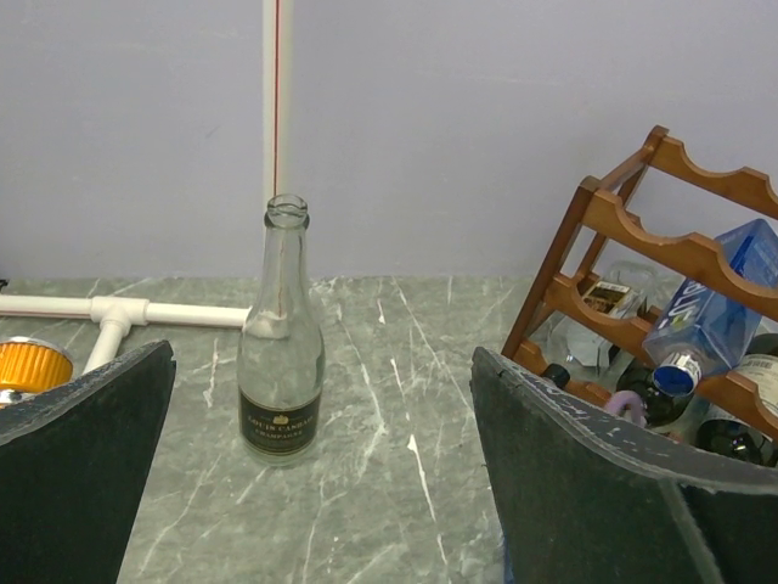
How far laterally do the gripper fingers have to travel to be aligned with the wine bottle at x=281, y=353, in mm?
Left: 47 mm.
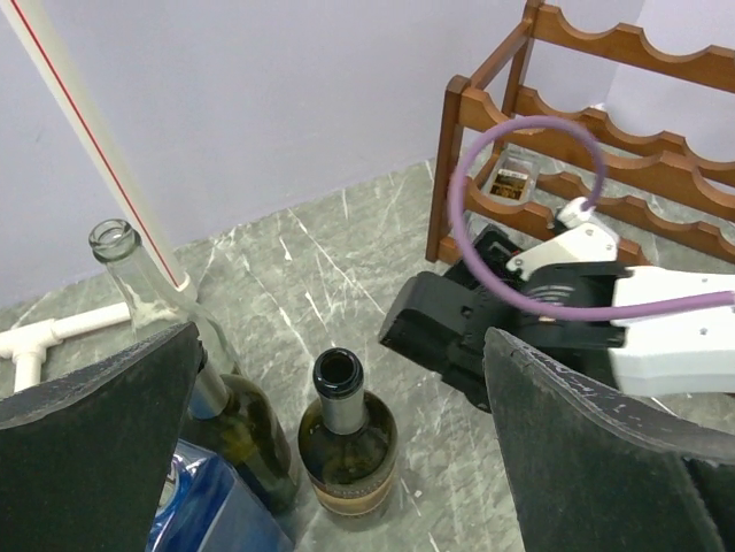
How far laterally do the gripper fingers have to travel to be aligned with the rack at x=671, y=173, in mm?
Right: 270 mm.
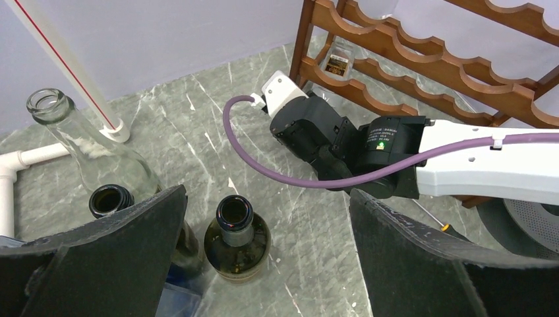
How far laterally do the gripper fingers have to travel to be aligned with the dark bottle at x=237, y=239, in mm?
Left: 30 mm.
